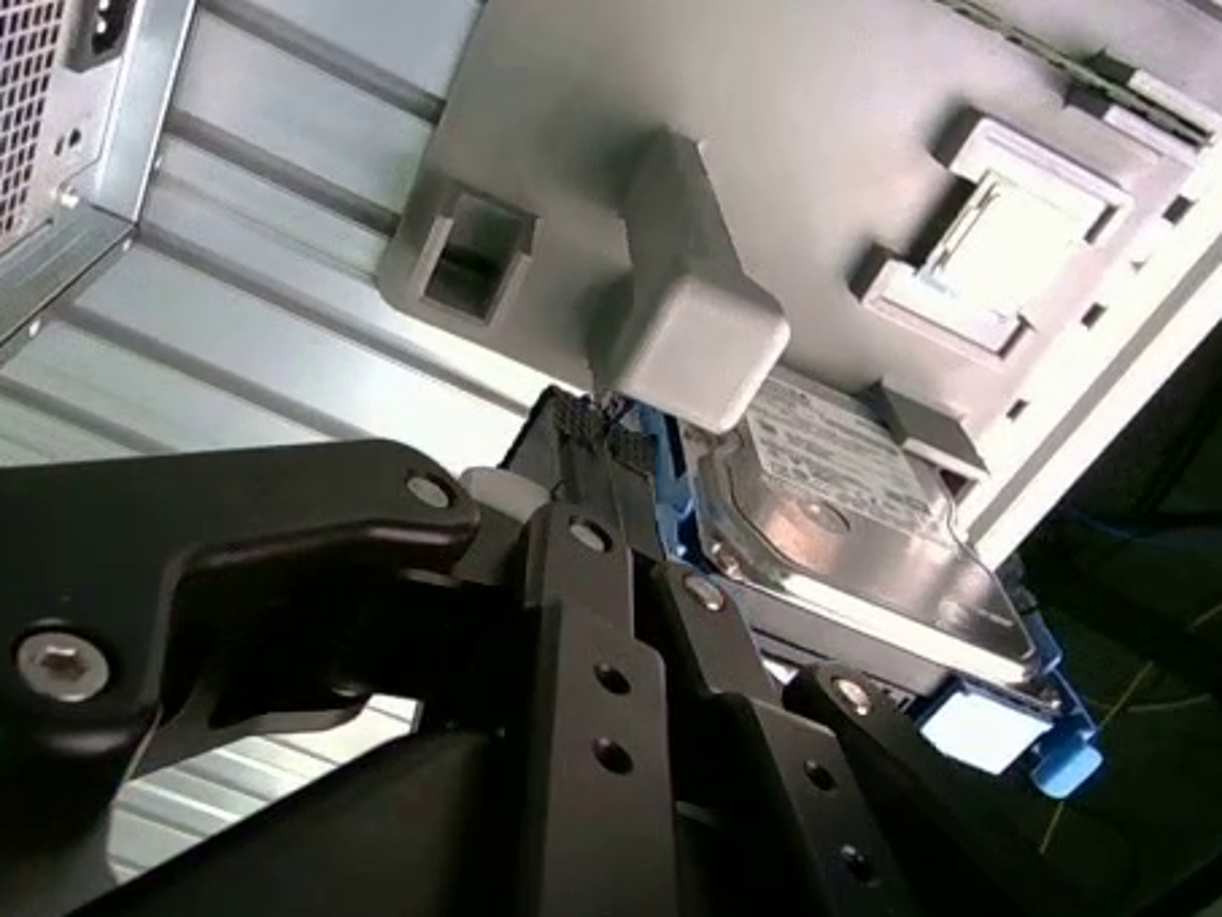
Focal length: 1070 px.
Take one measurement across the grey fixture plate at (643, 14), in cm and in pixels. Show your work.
True size ≈ 21.5 cm
Edge pixels: (467, 56), (1074, 323)
Size in the image = √((1074 − 467)² + (323 − 56)²) = 663 px
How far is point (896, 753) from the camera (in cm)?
11.3
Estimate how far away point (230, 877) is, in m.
0.067
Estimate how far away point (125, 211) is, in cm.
34.1
